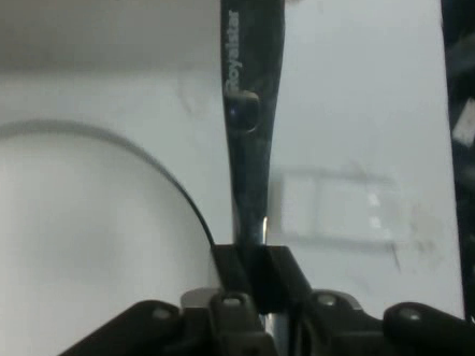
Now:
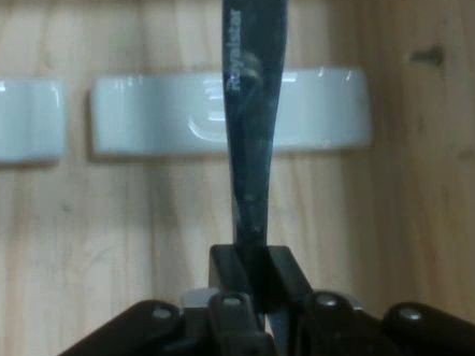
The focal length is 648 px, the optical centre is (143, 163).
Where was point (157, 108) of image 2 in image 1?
out of view
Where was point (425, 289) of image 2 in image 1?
out of view
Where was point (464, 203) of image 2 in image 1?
out of view
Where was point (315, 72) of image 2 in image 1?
out of view
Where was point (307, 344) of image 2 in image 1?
on the gripper
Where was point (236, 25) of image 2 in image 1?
moved
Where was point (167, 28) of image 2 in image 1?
out of view
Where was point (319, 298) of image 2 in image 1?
on the gripper
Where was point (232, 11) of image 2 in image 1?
moved
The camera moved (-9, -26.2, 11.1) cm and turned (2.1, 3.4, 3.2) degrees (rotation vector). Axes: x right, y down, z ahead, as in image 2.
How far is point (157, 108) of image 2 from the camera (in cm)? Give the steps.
In image 1: out of view, so can't triangulate
Estimated depth ≈ 24.6 cm
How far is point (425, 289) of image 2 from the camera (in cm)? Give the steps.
In image 1: out of view, so can't triangulate
Estimated depth ≈ 24.2 cm
